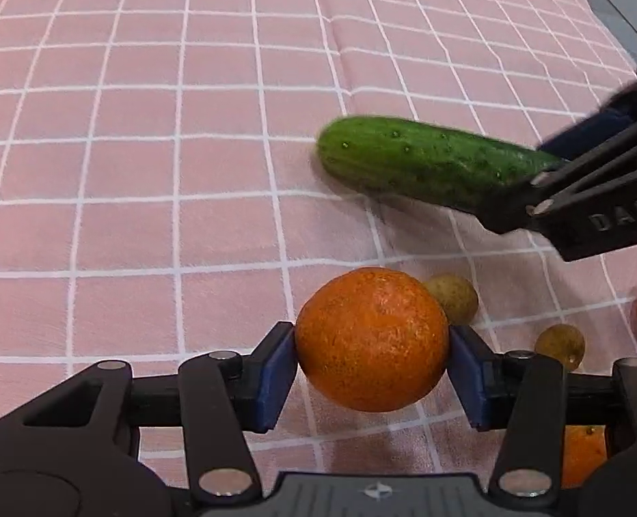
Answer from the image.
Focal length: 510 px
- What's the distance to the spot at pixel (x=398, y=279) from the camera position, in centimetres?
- 14.5 centimetres
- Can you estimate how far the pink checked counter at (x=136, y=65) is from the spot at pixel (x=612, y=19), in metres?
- 1.755 metres
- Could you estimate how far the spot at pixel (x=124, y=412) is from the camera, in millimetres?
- 87 millimetres
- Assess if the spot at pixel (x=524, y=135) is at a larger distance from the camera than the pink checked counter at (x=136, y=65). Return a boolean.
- true
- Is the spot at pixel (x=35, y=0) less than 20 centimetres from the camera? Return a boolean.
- false
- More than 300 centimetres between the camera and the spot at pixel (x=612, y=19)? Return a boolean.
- false
